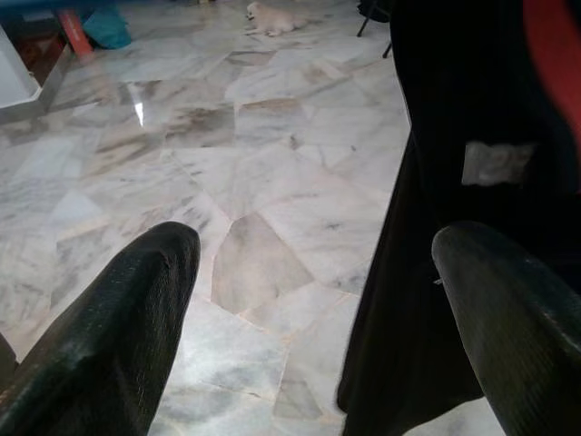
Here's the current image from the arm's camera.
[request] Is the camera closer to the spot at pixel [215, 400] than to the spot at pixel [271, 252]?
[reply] yes
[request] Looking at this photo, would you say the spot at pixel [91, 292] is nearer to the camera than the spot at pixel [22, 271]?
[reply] yes
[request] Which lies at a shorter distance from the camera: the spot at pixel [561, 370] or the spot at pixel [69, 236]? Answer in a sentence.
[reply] The spot at pixel [561, 370] is closest.
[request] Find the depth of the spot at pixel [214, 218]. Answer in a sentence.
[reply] It's about 113.8 cm away.
